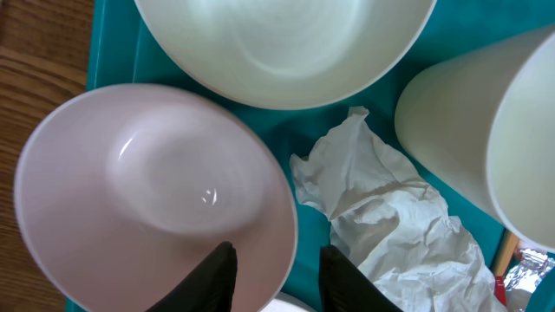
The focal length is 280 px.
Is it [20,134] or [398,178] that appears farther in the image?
[20,134]

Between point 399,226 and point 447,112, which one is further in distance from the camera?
point 399,226

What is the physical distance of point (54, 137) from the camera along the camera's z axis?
11.2cm

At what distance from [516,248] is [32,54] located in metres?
0.311

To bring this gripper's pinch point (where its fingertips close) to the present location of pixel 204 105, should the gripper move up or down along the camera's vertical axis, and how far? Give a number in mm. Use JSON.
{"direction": "up", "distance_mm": 54}

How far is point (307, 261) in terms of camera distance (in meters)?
0.185

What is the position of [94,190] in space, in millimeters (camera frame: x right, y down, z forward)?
(-92, 17, 140)

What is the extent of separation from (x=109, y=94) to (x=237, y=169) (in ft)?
0.220

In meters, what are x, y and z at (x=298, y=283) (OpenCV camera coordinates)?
(0.014, 0.085, 0.188)

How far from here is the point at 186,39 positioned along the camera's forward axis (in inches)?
4.62

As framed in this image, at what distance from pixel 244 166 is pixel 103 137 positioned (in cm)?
6.7

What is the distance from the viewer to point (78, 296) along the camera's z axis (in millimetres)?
129

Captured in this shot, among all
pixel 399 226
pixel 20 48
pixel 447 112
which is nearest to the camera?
pixel 447 112

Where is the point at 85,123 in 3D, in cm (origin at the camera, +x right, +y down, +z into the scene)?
(-8.0, -1.4, 11.6)

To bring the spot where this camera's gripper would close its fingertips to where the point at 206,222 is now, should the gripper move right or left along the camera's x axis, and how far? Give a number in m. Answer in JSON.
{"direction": "left", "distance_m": 0.040}

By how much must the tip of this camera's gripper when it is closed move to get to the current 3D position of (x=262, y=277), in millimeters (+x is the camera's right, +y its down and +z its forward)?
(-7, 26, 44)

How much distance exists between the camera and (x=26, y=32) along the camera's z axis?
14.9 cm

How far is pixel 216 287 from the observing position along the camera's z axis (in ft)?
0.230

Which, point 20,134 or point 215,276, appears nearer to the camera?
point 215,276

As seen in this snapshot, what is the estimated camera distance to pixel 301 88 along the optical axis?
0.433 feet

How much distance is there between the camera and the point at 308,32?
140mm

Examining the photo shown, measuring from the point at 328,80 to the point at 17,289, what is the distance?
9.20 inches

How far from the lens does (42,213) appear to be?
0.121m

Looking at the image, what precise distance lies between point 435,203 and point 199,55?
0.126 metres

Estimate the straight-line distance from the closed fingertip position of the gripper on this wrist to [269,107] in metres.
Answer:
0.055

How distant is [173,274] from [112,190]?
0.184 ft

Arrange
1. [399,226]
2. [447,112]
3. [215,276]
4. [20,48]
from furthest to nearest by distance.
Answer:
[20,48] > [399,226] > [447,112] > [215,276]
